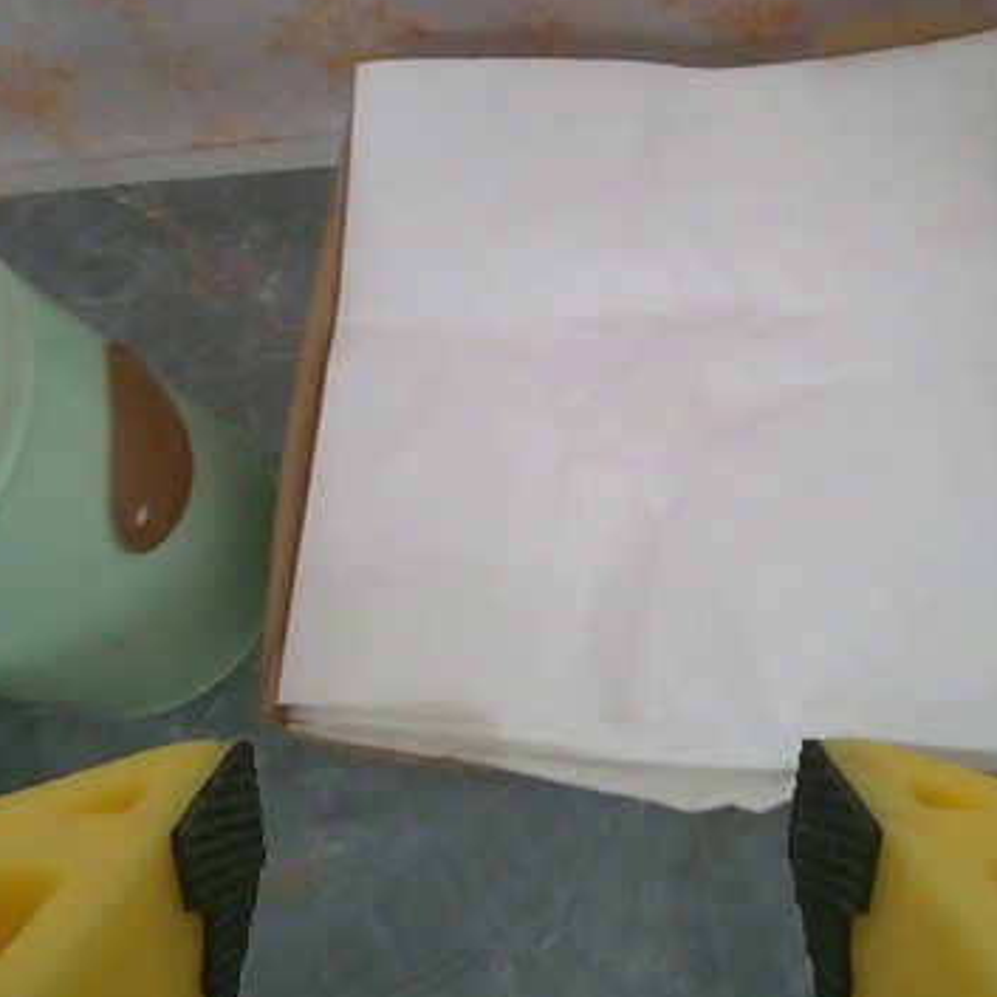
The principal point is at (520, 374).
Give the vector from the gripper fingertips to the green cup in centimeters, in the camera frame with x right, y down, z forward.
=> [-10.9, 0.8, 17.4]
